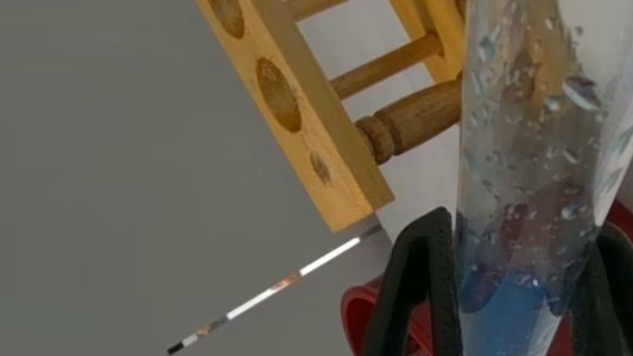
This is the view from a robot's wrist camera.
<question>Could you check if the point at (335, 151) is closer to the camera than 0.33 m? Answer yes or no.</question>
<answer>yes</answer>
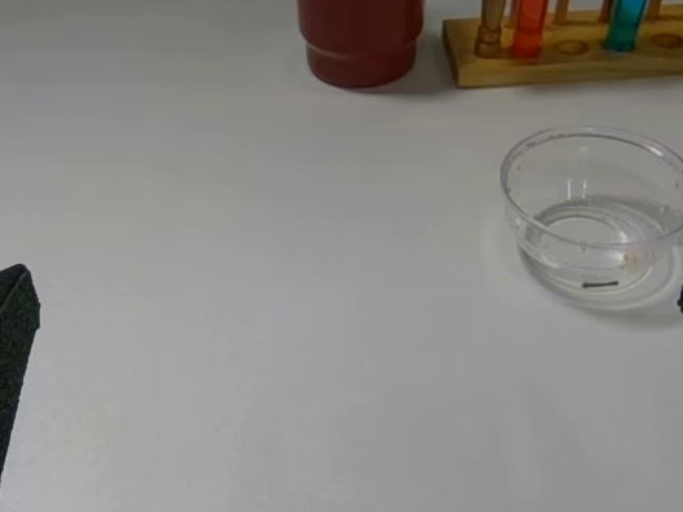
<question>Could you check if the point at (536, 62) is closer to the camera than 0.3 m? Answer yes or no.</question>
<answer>no</answer>
